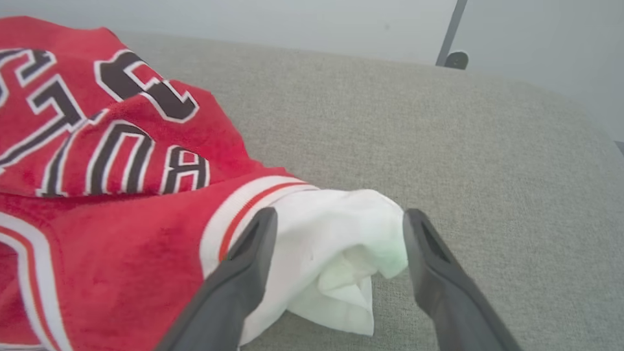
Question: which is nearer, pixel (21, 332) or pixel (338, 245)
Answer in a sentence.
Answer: Pixel (338, 245) is the nearer one.

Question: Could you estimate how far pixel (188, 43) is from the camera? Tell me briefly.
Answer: 38.0 centimeters from the camera.

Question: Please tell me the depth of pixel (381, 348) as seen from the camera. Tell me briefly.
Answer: Roughly 19.0 centimeters.

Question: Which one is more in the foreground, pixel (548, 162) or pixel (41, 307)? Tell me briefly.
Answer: Should be pixel (41, 307).

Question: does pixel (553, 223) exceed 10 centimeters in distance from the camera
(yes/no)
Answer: yes

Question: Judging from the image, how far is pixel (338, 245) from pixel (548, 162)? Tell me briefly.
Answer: Close to 26.1 centimeters.

